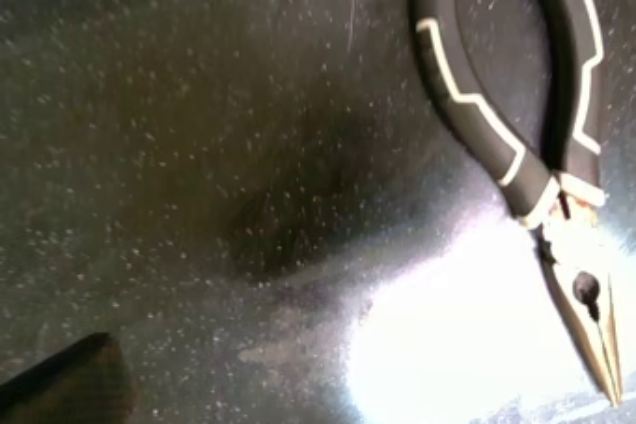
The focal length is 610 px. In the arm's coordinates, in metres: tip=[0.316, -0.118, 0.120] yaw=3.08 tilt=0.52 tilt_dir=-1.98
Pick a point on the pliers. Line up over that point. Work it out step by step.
Pliers: pixel (566, 200)
Going straight down, the gripper lands at: (364, 259)
Gap right in the image ≈ 0.063 m
Gap up in the image ≈ 0.021 m
Image right, in the arm's axes = (cos(yaw), sin(yaw)) = (cos(3.08), sin(3.08)) = (-0.998, 0.062)
Image up, in the arm's axes = (-sin(yaw), cos(yaw)) = (-0.062, -0.998)
Move = gap right · image right + gap up · image up = 0.063 · (-0.998, 0.062) + 0.021 · (-0.062, -0.998) = (-0.064, -0.017) m
New position = tip + move = (0.316, -0.118) + (-0.064, -0.017) = (0.252, -0.135) m
Distance to move = √((-0.064)² + (-0.017)²) = 0.066 m
Already lined up (within 0.02 m)? 0.066 ≥ 0.02, so no
